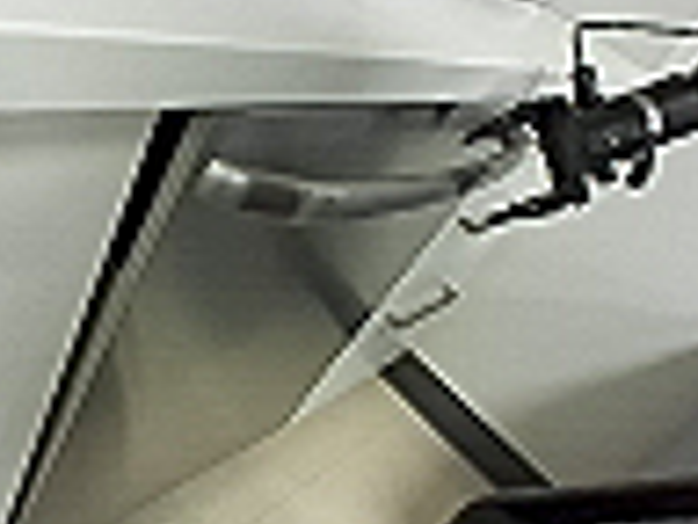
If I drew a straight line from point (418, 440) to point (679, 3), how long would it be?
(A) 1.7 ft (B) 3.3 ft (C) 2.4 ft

B

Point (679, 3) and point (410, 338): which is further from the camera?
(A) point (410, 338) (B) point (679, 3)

A

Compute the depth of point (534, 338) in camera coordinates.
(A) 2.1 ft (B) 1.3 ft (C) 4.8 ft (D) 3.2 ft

C

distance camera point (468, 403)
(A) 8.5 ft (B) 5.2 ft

B

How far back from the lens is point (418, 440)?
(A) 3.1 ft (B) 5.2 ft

B

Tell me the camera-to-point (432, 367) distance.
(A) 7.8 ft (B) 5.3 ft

B

